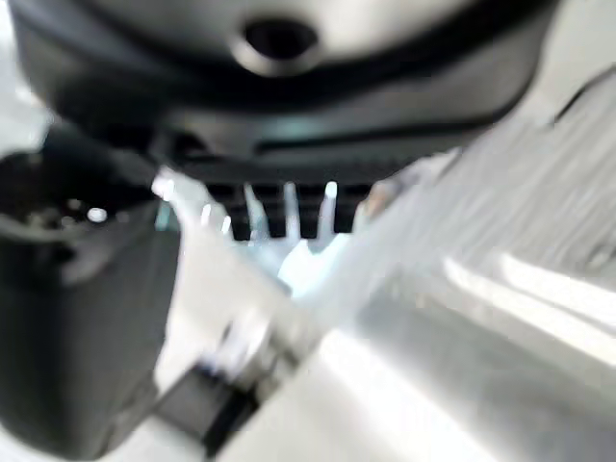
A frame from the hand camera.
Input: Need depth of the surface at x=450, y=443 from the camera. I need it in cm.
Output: About 15.4 centimetres.
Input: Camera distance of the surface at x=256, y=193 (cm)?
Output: That's 11.5 centimetres.
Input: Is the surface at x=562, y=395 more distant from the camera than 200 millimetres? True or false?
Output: false
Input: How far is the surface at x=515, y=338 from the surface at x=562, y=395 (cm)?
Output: Close to 4.5 centimetres.
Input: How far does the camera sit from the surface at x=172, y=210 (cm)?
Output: Depth: 7.8 centimetres.
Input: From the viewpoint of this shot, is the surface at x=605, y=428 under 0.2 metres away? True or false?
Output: true
